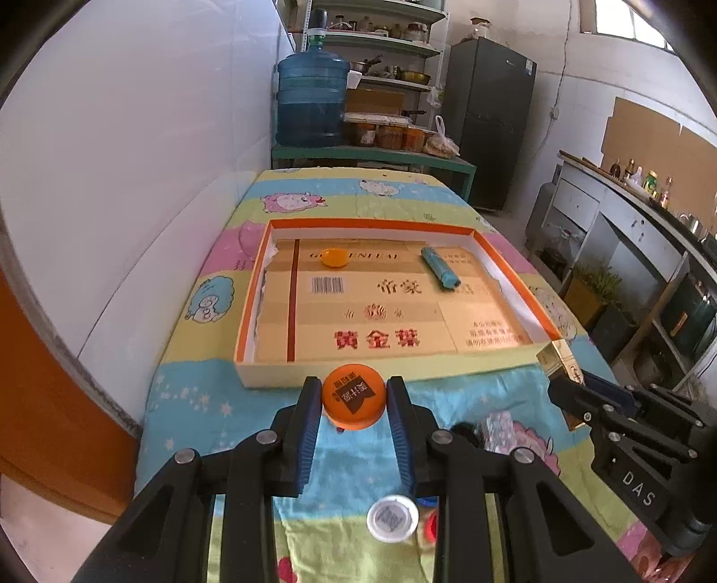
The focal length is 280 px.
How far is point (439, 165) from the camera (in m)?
0.935
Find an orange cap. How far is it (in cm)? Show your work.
Pixel: (353, 396)
Endpoints: (354, 363), (354, 430)
Apparent span = 430 − 363 = 67 px
Real span ≈ 3.0 cm
Depth = focal length × real span ÷ apparent span = 280 × 3.0 ÷ 67 = 12.5 cm
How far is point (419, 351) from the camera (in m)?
0.238
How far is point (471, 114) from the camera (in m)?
1.447
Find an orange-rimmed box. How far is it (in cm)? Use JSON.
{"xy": [251, 287], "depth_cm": 23.4}
